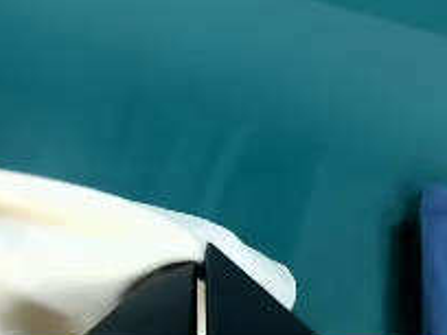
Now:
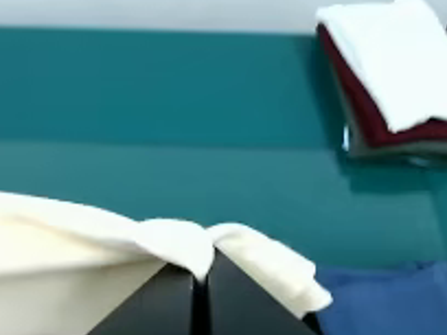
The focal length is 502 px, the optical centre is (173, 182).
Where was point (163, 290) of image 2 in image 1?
on the gripper
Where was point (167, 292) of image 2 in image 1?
on the gripper
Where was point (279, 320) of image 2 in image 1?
on the gripper
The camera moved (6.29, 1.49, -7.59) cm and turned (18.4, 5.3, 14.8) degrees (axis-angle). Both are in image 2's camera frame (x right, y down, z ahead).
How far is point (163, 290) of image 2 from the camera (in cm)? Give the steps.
Match in image 1: it moves with the camera, so can't triangulate
Depth by eye ≈ 12.7 cm
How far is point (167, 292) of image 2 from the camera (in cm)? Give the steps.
Match in image 1: it moves with the camera, so can't triangulate
Depth by eye ≈ 12.6 cm
